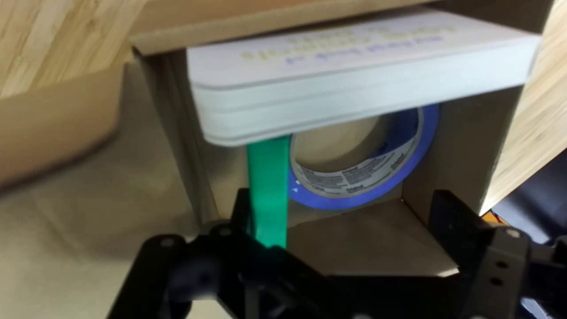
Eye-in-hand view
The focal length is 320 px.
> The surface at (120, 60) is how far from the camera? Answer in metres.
The depth of the surface at (120, 60) is 0.157 metres.
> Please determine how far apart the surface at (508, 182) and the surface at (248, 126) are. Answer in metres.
Between the surface at (508, 182) and the surface at (248, 126), the distance is 0.302 metres.
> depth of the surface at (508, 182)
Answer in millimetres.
The camera sees the surface at (508, 182) at a depth of 292 millimetres.
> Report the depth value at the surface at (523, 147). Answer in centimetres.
The distance between the lens and the surface at (523, 147) is 26.8 centimetres.
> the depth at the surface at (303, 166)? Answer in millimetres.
Measured from the camera, the surface at (303, 166) is 219 millimetres away.
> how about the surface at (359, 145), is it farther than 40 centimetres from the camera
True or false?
false
